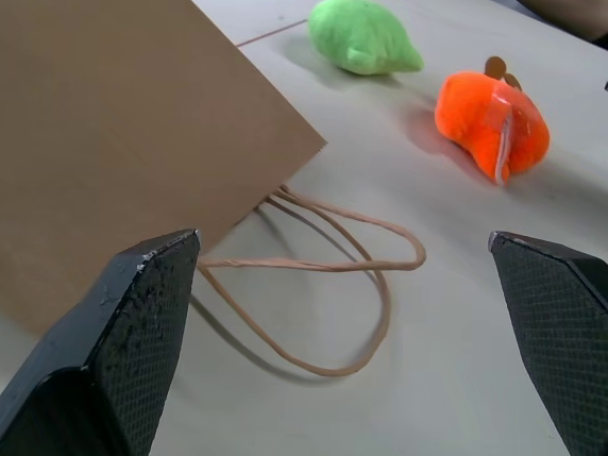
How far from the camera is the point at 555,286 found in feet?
0.25

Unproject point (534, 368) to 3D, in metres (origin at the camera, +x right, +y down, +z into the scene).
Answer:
(0.046, 0.028, 0.083)

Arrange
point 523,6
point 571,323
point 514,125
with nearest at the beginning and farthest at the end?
1. point 571,323
2. point 514,125
3. point 523,6

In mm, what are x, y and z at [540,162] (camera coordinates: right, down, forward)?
(192, -54, 337)

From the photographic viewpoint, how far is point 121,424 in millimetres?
63

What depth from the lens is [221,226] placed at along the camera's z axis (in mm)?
207

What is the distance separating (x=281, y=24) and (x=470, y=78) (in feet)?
0.67

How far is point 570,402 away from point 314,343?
12.2 centimetres

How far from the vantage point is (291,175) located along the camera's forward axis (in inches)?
9.65

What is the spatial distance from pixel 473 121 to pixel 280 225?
0.549 ft

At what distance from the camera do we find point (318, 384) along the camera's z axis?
17.3cm

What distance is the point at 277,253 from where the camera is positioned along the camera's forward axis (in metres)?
0.21

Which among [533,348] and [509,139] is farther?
[509,139]

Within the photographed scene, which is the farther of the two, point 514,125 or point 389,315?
point 514,125

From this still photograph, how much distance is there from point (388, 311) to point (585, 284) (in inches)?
5.46

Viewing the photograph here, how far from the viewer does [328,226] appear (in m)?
0.23

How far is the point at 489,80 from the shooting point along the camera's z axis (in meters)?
0.30

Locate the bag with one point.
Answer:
(101, 123)
